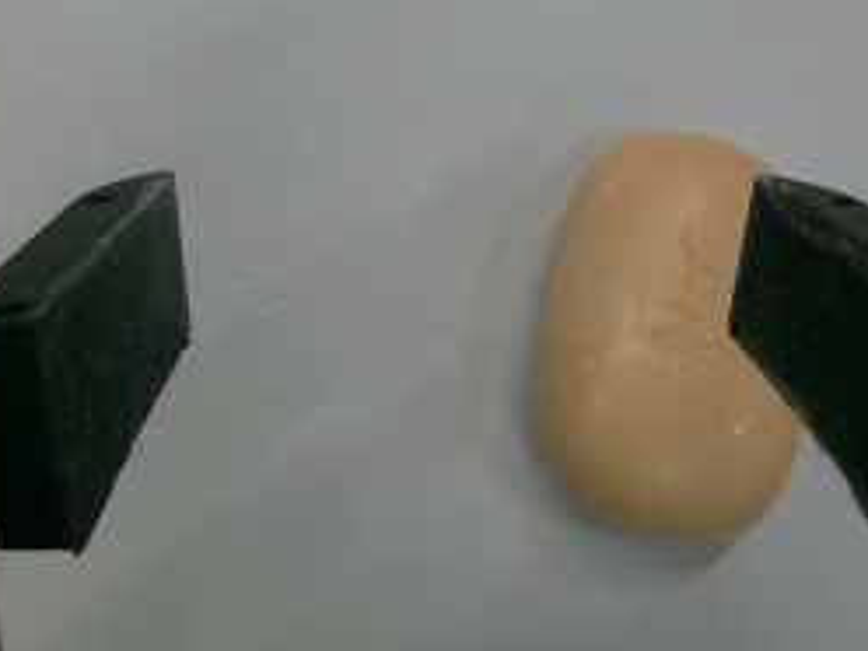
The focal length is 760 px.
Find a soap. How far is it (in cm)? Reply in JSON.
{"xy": [666, 425], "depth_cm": 15.0}
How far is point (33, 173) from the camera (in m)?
0.19
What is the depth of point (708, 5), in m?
0.22
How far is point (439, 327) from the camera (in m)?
0.18
